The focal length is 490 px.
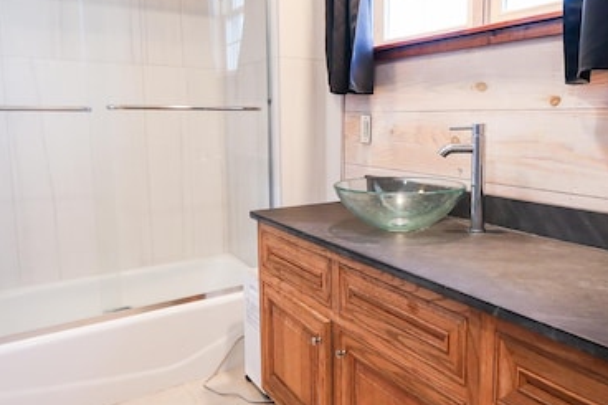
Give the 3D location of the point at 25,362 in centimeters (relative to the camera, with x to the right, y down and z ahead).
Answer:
(-96, 56, 191)

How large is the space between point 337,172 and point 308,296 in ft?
2.75

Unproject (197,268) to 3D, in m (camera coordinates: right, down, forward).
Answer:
(-0.57, 0.36, 2.85)

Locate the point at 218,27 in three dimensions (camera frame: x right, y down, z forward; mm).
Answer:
(-443, -954, 2704)

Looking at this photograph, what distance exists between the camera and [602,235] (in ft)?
3.66

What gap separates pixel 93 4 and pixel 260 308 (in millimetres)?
1789

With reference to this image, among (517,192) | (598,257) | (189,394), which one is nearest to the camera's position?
(598,257)

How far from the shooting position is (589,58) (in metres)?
0.95

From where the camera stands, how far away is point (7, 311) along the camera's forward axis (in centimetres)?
247

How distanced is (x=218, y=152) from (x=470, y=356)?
2.18m

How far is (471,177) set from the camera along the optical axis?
1.39 metres

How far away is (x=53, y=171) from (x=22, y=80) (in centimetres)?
45

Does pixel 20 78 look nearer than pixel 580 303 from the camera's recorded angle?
No

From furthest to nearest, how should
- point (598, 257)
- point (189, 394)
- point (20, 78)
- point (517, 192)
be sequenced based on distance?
point (20, 78), point (189, 394), point (517, 192), point (598, 257)

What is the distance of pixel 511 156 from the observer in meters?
1.37

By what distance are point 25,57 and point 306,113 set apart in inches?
54.5

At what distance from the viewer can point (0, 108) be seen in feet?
8.14

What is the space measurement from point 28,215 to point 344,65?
5.76 ft

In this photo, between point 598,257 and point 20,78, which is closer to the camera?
point 598,257

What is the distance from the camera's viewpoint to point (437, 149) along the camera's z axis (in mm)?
1643

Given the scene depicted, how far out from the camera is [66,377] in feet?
6.49

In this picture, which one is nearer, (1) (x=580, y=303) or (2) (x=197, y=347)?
(1) (x=580, y=303)

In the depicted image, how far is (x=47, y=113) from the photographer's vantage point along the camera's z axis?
2.57m
